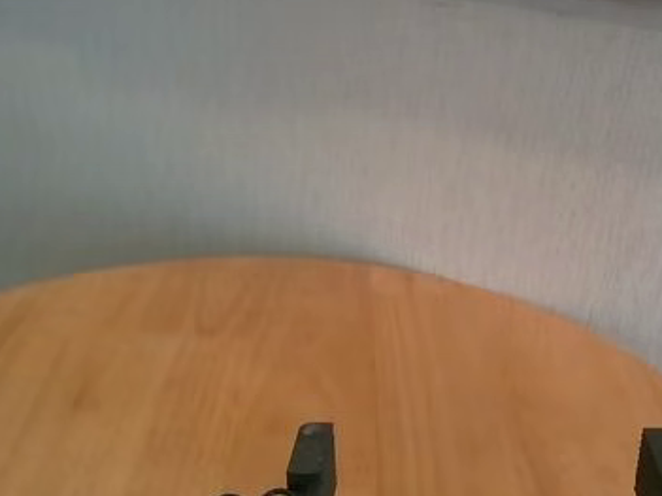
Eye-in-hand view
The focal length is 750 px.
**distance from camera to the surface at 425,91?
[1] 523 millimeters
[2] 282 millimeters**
1

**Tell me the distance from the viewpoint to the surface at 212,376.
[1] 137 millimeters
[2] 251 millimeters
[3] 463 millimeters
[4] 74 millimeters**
3

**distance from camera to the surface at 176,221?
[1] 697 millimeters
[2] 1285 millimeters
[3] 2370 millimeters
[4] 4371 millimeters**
1

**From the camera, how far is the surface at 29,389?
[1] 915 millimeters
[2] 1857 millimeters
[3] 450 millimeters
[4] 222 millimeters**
3

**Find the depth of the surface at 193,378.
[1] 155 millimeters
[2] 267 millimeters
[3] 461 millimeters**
3

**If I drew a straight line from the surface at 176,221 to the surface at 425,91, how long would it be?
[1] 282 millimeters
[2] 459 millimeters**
1

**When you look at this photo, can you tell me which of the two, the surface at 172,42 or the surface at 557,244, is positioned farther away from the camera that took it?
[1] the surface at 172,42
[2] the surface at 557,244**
1

